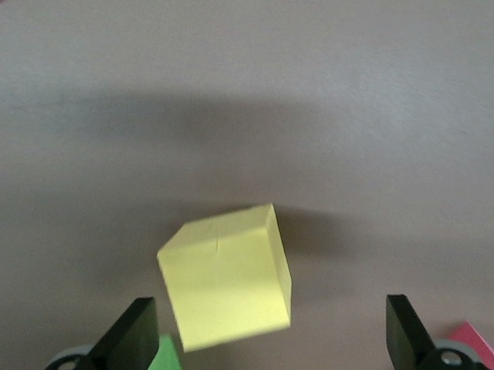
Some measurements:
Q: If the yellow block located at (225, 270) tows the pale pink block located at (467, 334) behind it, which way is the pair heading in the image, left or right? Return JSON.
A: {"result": "left"}
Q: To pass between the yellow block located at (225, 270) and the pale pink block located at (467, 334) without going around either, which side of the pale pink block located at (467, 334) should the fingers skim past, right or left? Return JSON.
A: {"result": "left"}
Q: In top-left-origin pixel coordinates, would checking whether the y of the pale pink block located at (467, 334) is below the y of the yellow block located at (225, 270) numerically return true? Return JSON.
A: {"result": "no"}
